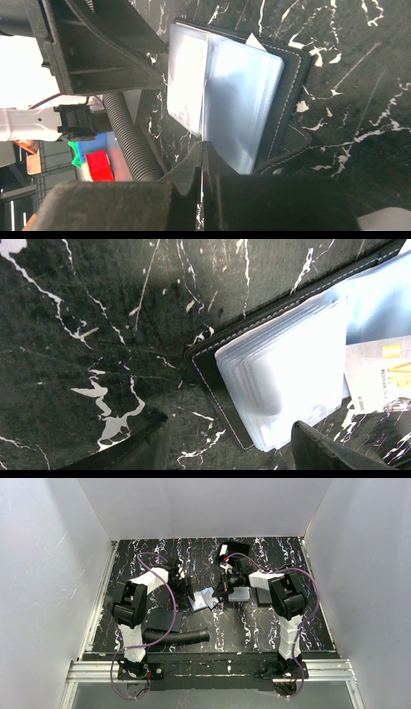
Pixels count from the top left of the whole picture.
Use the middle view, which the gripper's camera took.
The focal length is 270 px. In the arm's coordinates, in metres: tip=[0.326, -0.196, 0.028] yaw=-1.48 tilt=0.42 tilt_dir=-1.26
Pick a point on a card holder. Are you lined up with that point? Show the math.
Card holder: pixel (211, 374)
Spot straight below the gripper: (220, 408)
Error right in the image ≈ -0.004 m
Error up in the image ≈ 0.031 m
Image right, in the arm's axes = (cos(yaw), sin(yaw)) = (cos(-1.48), sin(-1.48)) = (0.091, -0.996)
Image up, in the arm's axes = (-sin(yaw), cos(yaw)) = (0.996, 0.091)
Move = error right × image right + error up × image up = -0.004 × (0.091, -0.996) + 0.031 × (0.996, 0.091) = (0.031, 0.007) m
New position = tip + move = (0.326, -0.196) + (0.031, 0.007) = (0.357, -0.189) m
Length of the move = √(0.031² + 0.007²) = 0.032 m
Lined up (within 0.02 m)? 0.032 ≥ 0.02, so no
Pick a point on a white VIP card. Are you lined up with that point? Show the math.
White VIP card: pixel (399, 374)
Spot straight below the gripper: (220, 408)
Error right in the image ≈ 0.105 m
Error up in the image ≈ 0.011 m
Image right, in the arm's axes = (cos(yaw), sin(yaw)) = (cos(-1.48), sin(-1.48)) = (0.091, -0.996)
Image up, in the arm's axes = (-sin(yaw), cos(yaw)) = (0.996, 0.091)
Move = error right × image right + error up × image up = 0.105 × (0.091, -0.996) + 0.011 × (0.996, 0.091) = (0.021, -0.104) m
New position = tip + move = (0.326, -0.196) + (0.021, -0.104) = (0.347, -0.300) m
Length of the move = √(0.021² + (-0.104)²) = 0.106 m
Lined up (within 0.02 m)? 0.106 ≥ 0.02, so no
